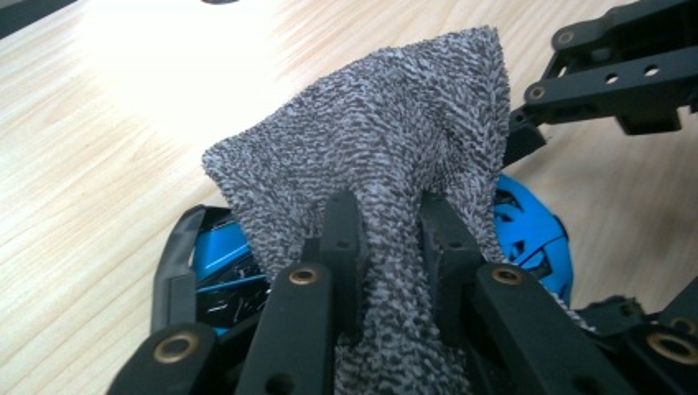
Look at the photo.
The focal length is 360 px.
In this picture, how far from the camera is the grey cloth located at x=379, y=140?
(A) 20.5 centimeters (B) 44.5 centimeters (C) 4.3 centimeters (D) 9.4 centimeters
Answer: (D) 9.4 centimeters
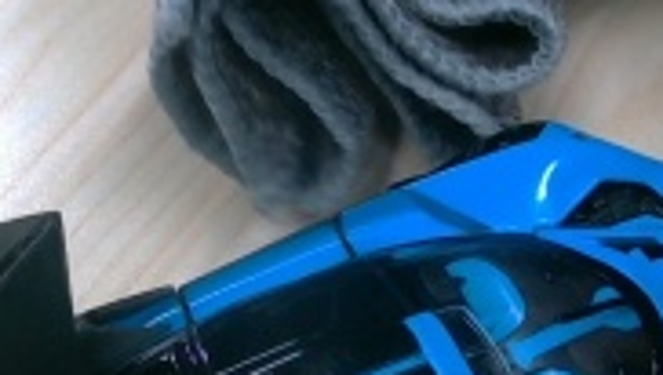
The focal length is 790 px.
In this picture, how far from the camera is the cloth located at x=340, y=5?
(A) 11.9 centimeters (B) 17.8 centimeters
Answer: (A) 11.9 centimeters
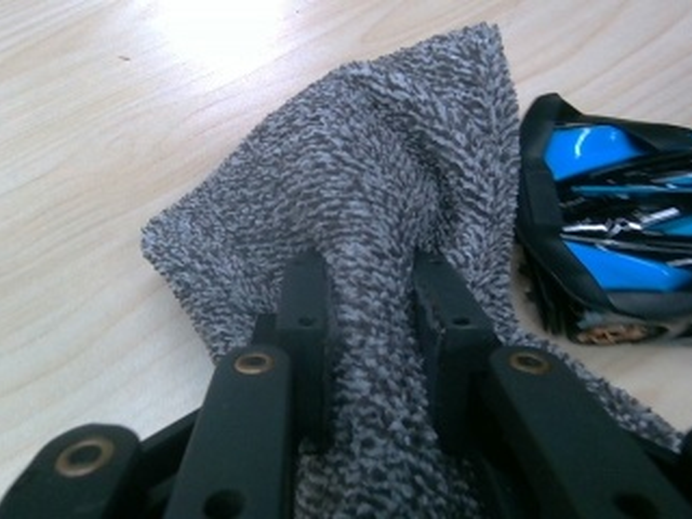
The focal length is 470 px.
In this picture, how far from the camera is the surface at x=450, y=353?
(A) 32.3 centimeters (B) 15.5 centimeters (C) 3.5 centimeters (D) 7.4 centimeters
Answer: (D) 7.4 centimeters
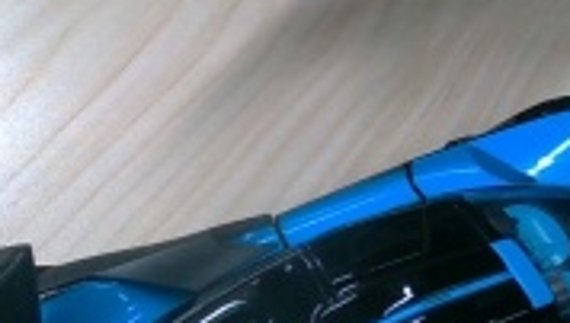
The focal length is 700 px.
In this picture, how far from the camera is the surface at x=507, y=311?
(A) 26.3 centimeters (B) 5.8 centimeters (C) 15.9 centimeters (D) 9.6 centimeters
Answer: (D) 9.6 centimeters
